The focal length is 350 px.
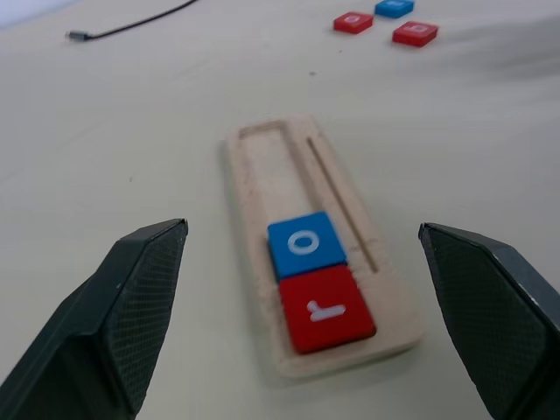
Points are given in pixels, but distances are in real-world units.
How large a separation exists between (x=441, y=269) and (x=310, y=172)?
132 mm

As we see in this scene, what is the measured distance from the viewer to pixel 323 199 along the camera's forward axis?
0.198 metres

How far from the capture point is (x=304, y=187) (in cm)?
21.1

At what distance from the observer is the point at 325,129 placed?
0.251 m

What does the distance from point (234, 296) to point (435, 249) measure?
9.5 centimetres

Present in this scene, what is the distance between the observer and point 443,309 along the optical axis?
0.091 metres

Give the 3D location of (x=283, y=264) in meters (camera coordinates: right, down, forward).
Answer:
(0.001, 0.023, 0.155)

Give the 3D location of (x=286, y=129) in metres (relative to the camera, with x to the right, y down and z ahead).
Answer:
(0.004, -0.062, 0.251)

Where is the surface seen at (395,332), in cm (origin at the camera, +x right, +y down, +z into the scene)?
(4.6, 4.8, 13.9)

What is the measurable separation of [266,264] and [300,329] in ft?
0.132

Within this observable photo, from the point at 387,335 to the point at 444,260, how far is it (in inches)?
2.35

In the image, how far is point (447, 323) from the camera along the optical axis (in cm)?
8.8

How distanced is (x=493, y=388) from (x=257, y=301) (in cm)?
10.2

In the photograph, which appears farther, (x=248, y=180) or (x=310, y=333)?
(x=248, y=180)

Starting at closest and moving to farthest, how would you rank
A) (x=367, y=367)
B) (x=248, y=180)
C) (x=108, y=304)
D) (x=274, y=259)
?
(x=108, y=304) → (x=367, y=367) → (x=274, y=259) → (x=248, y=180)

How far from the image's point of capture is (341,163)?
0.222 m

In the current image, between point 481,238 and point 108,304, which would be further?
point 481,238

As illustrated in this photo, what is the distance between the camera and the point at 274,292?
155 millimetres

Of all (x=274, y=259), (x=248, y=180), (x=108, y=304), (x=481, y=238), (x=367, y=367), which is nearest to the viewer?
(x=108, y=304)

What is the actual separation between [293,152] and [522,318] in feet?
0.607

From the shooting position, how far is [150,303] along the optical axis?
0.243ft

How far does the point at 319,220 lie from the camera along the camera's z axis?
0.171 m

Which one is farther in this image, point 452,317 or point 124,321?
point 452,317
